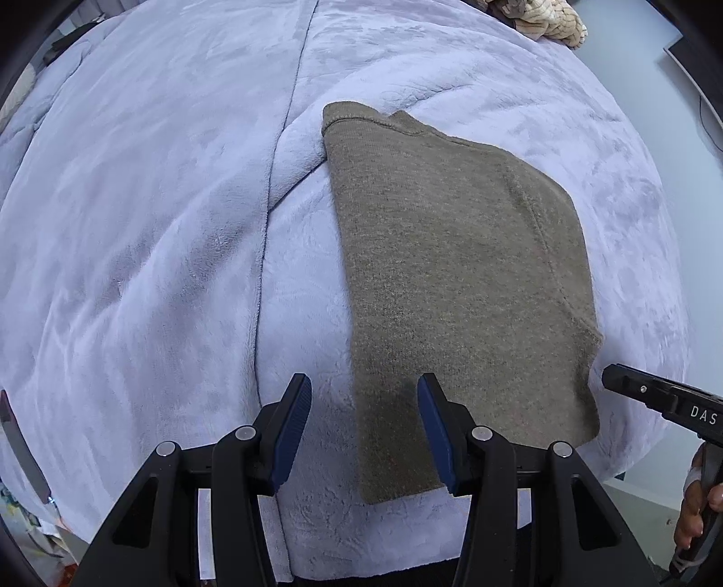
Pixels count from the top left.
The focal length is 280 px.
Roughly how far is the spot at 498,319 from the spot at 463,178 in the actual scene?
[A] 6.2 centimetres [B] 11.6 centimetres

[B]

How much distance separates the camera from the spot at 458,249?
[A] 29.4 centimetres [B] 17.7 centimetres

[B]

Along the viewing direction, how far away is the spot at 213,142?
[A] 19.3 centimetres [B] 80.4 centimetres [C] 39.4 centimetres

[A]

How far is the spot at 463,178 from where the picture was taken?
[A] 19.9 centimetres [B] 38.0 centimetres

[A]

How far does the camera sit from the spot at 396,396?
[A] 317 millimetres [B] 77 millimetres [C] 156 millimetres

[C]

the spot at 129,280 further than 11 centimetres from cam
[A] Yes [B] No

[A]

